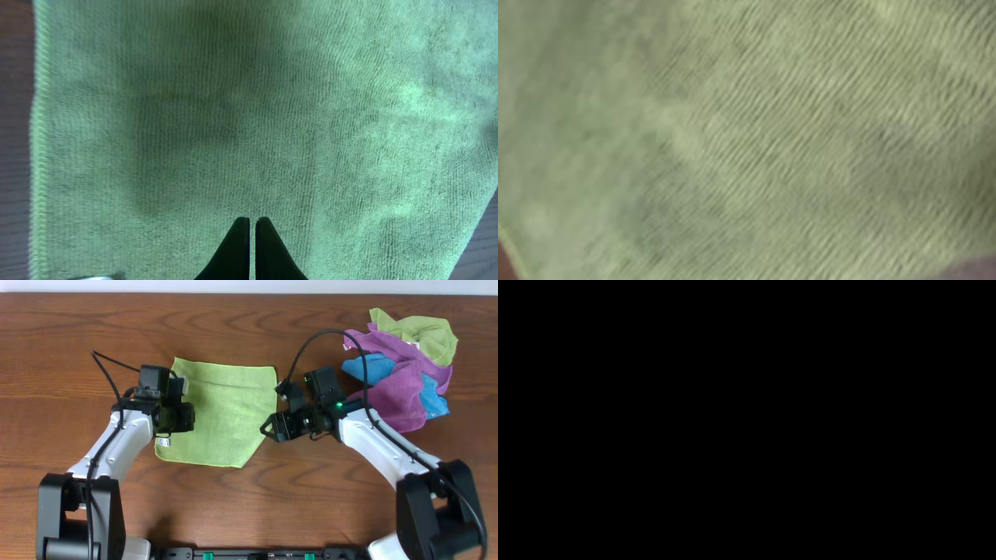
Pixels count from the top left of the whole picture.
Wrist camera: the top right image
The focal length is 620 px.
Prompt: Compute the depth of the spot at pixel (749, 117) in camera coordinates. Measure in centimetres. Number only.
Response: 18.3

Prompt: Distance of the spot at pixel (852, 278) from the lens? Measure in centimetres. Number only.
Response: 16.4

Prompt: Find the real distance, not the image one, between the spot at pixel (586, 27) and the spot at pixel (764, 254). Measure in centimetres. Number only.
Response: 10.5

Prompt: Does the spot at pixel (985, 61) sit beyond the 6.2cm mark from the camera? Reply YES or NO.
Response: YES

